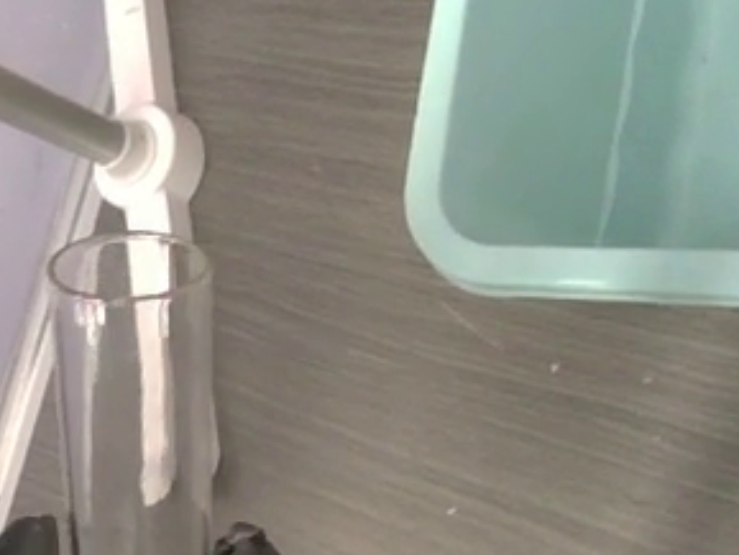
I'd like the distance from the camera to the spot at 630,402. Use centimetres. Digits only.
Answer: 45
What's the camera's distance to the spot at 602,216, in centimetres? Digits only.
Answer: 42
For this image, determine the depth of the spot at 643,438. Use centimetres. Digits only.
Answer: 44
What's the distance from my viewpoint to the spot at 678,535, in centimetres? Digits only.
Answer: 42
